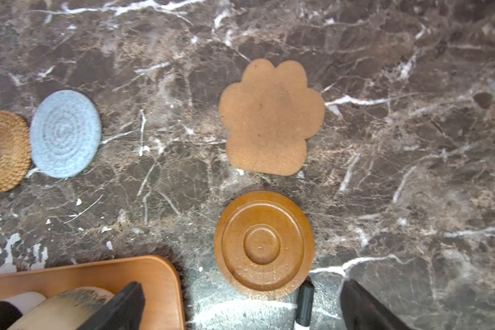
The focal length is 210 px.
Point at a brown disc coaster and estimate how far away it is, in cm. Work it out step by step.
Position in the image: (263, 236)
Edge pixels: (214, 245), (314, 245)
Span in pixels = 314 − 214 = 100 px
Actual span ≈ 10.8 cm
Depth = focal length × actual span ÷ span in pixels = 210 × 10.8 ÷ 100 = 22.7 cm
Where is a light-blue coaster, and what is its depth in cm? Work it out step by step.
Position in the image: (66, 127)
Edge pixels: (48, 175), (81, 93)
Span in pixels = √((81 − 48)² + (175 − 93)²) = 88 px
Actual span ≈ 10.9 cm
Depth = focal length × actual span ÷ span in pixels = 210 × 10.9 ÷ 88 = 26.0 cm
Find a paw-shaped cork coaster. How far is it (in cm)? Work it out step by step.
Position in the image: (271, 111)
Edge pixels: (263, 172), (277, 66)
Span in pixels = √((277 − 263)² + (172 − 66)²) = 107 px
Actual span ≈ 11.3 cm
Depth = focal length × actual span ÷ span in pixels = 210 × 11.3 ÷ 107 = 22.2 cm
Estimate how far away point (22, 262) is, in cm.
27.8
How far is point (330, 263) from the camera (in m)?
0.223
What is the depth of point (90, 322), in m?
0.069
